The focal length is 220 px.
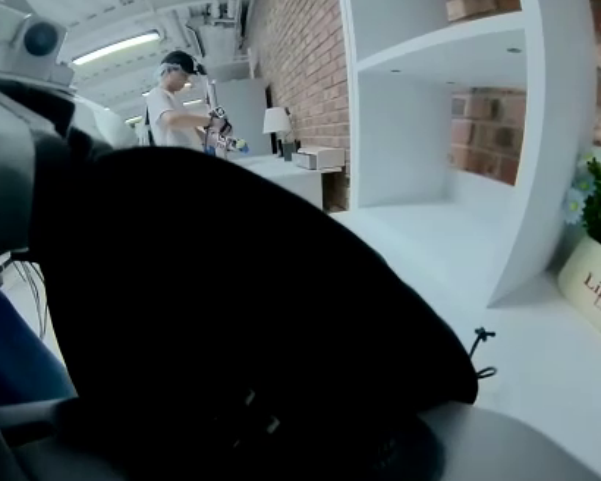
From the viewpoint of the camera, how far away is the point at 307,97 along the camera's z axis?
4.187 ft

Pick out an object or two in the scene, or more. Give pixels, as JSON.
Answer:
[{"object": "cord", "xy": [487, 371]}]

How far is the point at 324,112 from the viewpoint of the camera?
1.12m

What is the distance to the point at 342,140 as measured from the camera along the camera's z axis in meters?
1.02

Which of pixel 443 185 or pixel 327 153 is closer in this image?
pixel 443 185

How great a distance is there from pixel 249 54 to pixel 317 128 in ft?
7.06

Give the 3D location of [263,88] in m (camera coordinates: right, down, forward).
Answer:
(-0.341, -1.494, 1.942)

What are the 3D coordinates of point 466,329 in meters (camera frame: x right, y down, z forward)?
(0.151, 0.076, 0.166)

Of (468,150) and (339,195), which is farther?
(339,195)

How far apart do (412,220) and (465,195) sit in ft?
0.54

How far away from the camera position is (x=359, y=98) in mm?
330

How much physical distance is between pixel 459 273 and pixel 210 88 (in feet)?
7.76

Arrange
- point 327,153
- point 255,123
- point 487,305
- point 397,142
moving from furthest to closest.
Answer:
point 255,123, point 327,153, point 397,142, point 487,305

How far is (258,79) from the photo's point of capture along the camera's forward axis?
1.90 meters

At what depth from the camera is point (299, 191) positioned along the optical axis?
1.00m

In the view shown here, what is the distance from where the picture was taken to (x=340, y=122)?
1000mm

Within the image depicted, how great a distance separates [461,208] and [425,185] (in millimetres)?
85

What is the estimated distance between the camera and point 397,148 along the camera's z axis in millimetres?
381
